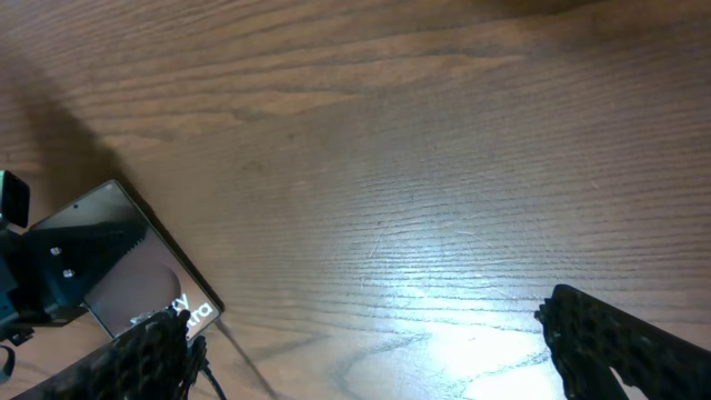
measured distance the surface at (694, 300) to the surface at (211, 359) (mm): 371
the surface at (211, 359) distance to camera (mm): 344
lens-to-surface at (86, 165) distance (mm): 352
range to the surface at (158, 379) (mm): 85
